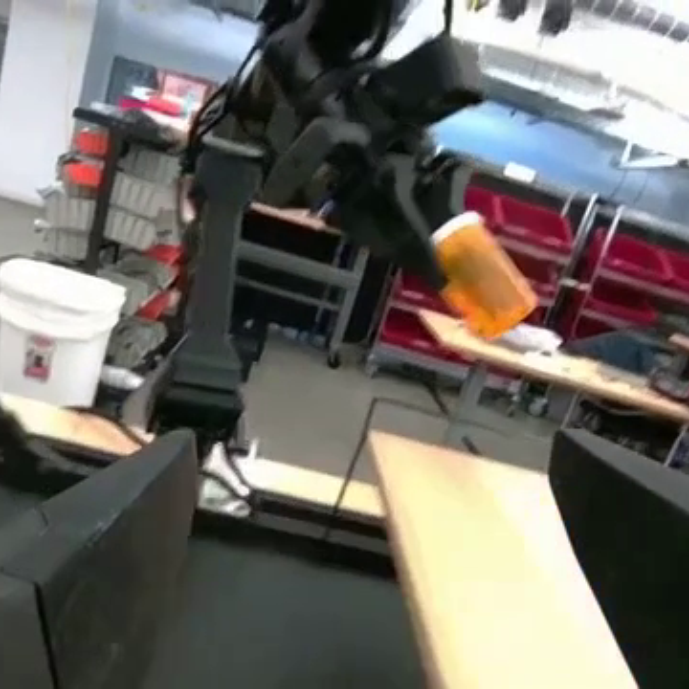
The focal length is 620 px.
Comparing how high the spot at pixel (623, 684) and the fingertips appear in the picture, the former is lower.
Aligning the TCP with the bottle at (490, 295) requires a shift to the right.
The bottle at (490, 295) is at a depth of 358 millimeters.
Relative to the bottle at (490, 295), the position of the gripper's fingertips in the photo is lower.
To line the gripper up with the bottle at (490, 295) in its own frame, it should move 92 millimeters right and 42 millimeters down.
